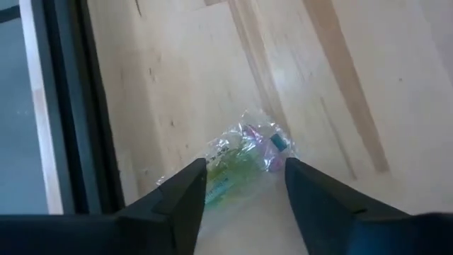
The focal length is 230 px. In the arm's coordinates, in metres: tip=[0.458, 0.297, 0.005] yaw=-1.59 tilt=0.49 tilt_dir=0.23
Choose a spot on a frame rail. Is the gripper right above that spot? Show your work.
Frame rail: at (78, 106)
Where the gripper would land: (250, 168)
Error right in the picture: about -0.090 m
Error up in the picture: about 0.032 m
Picture right, in the arm's axes = (cos(yaw), sin(yaw)) = (cos(-1.59), sin(-1.59)) = (-0.019, -1.000)
Picture up, in the arm's axes = (-sin(yaw), cos(yaw)) = (1.000, -0.019)
Move = error right * picture right + error up * picture up = -0.090 * (-0.019, -1.000) + 0.032 * (1.000, -0.019) = (0.034, 0.089) m
New position = tip + move = (0.458, 0.297) + (0.034, 0.089) = (0.492, 0.386) m
Distance to move = sqrt(0.034^2 + 0.089^2) = 0.095 m
Lined up (within 0.02 m)? 0.095 >= 0.02, so no
